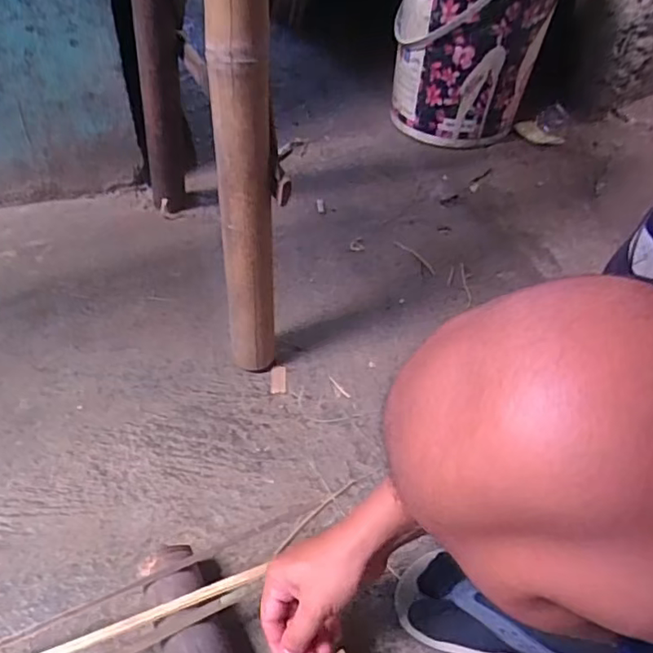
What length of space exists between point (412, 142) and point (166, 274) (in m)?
0.674

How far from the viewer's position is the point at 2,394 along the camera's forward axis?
719 millimetres

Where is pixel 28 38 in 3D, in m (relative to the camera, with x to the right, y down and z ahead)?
(-0.443, -0.423, 0.831)

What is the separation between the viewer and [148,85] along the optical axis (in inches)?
33.82

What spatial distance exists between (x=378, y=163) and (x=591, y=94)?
0.563 metres

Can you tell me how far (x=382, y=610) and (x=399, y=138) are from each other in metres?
1.026

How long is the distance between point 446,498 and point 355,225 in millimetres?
861

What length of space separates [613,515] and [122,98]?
990 mm

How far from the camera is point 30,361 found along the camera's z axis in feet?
2.483

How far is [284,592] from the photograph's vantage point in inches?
18.14

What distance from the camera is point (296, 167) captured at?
119.2cm

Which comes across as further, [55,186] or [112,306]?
[55,186]

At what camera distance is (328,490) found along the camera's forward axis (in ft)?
2.167

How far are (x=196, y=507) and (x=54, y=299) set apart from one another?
1.392 feet

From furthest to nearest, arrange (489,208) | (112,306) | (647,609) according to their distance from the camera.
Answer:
1. (489,208)
2. (112,306)
3. (647,609)

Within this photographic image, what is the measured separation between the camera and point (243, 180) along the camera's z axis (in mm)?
596

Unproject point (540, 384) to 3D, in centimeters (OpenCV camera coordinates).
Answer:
(7.6, 2.1, 20.5)

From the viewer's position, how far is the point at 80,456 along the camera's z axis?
2.182 ft

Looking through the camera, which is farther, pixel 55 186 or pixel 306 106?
pixel 306 106

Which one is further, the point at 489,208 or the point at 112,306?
the point at 489,208

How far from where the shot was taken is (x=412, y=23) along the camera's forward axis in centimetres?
119.6

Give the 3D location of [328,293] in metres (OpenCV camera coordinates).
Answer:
(0.002, -0.052, 0.920)

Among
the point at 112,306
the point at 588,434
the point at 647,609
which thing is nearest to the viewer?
the point at 588,434
